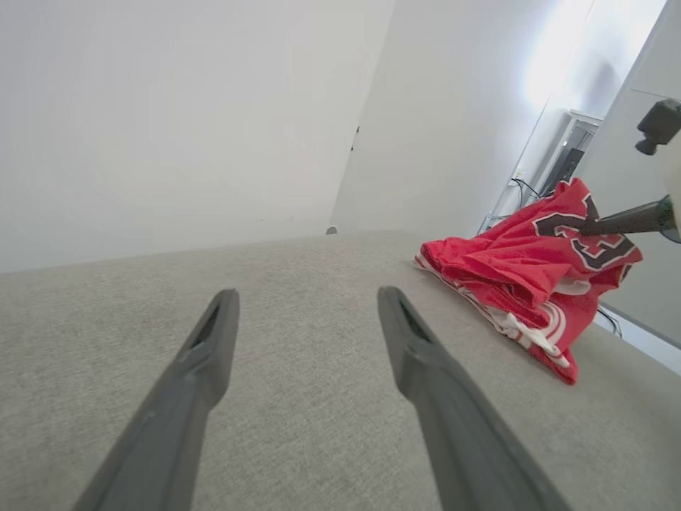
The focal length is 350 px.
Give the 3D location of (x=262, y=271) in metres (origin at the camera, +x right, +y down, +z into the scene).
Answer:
(-0.072, 0.015, 0.322)

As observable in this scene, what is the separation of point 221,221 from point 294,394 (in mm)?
402

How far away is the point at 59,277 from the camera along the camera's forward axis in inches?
9.49

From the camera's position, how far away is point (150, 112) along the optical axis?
0.39 metres

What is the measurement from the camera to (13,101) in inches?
11.73

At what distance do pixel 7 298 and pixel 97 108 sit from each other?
0.24 m

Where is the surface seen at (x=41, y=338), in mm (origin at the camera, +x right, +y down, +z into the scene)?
(-175, 49, 190)

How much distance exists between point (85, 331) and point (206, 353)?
7.05 inches

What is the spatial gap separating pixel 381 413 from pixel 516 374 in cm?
14.2

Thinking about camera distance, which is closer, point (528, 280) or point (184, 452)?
point (184, 452)

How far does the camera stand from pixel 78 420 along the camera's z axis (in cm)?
15.6

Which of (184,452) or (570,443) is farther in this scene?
(570,443)

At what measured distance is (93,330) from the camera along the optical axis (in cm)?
20.5

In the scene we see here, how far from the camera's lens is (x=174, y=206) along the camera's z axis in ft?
1.56

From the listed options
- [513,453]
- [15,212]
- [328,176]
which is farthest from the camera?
[328,176]

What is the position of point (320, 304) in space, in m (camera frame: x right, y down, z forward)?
(-0.017, 0.041, 0.298)

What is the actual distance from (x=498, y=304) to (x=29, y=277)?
0.40 meters

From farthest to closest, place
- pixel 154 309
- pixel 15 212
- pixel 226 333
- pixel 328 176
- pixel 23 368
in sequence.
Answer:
pixel 328 176
pixel 15 212
pixel 154 309
pixel 23 368
pixel 226 333

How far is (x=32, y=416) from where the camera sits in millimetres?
151

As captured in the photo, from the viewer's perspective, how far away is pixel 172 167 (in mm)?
446

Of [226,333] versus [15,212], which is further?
[15,212]

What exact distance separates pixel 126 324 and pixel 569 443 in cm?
30.4

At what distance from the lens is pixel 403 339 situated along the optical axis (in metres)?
0.09
